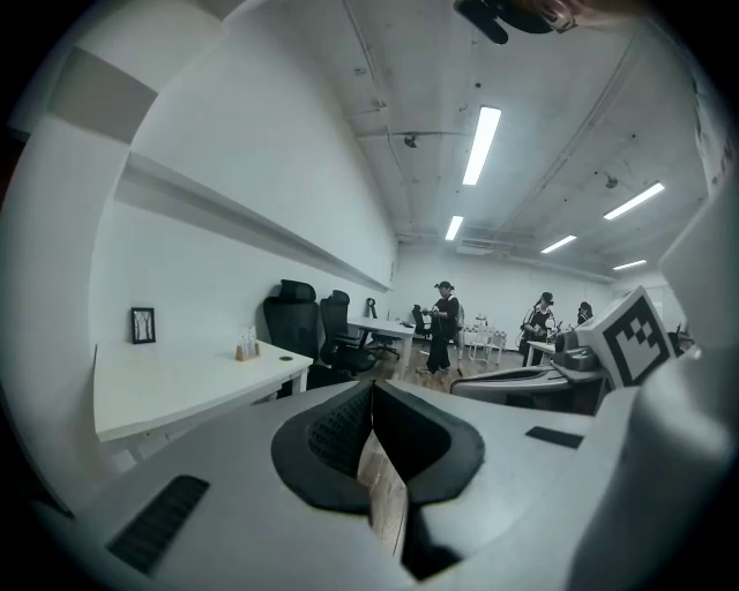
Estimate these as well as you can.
Input: Is the point at (x=401, y=151) at a shallower depth than the point at (x=338, y=367)? Reply YES or NO.
Output: NO
Input: What distance is there between the point at (x=254, y=304) and the point at (x=400, y=299)? Reply in plain English.
Output: It's about 4.1 metres.
Input: the point at (x=425, y=259) or the point at (x=361, y=248) nearer to camera
Reply in plain English.
Output: Pretty sure it's the point at (x=361, y=248).
